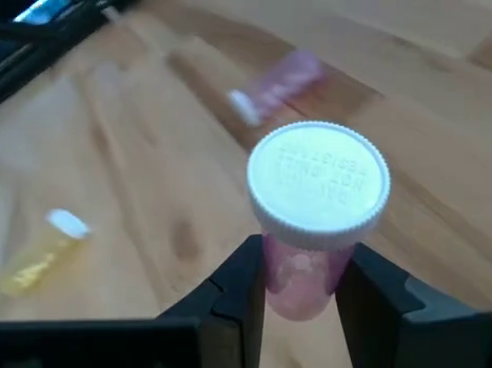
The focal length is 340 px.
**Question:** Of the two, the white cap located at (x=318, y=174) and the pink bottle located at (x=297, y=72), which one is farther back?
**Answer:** Comparing the pink bottle located at (x=297, y=72) and the white cap located at (x=318, y=174), the more distant object is the pink bottle.

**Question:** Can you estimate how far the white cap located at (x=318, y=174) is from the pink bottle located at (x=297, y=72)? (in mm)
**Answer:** In the real scene, the pink bottle located at (x=297, y=72) and the white cap located at (x=318, y=174) are separated by 204mm, point to point.

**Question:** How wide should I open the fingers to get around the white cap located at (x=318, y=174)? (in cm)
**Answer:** A grasp on the white cap located at (x=318, y=174) requires a jaw opening of about 2.6cm.

